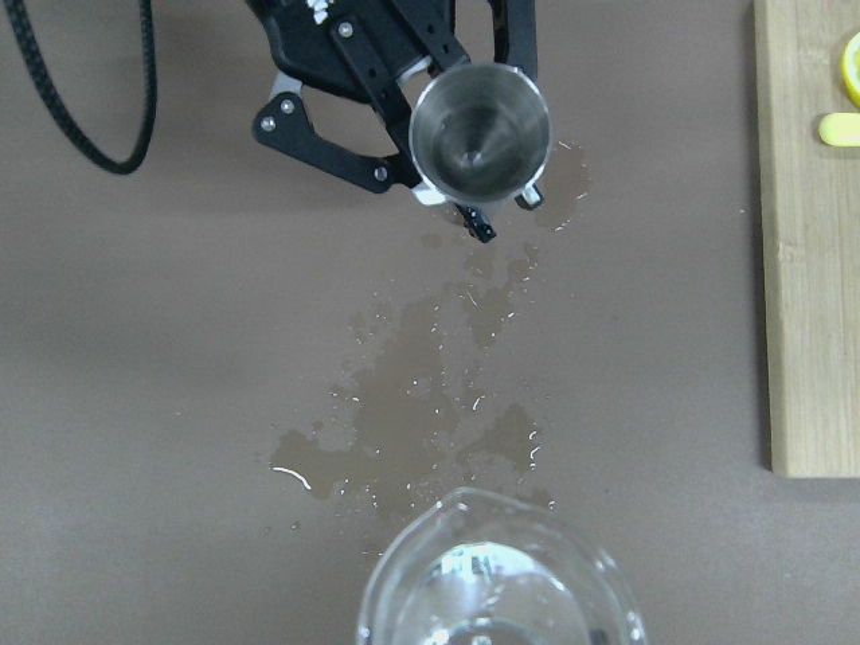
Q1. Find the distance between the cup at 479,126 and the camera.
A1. 22.8 centimetres.

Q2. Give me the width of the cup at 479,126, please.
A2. 4.8 centimetres.

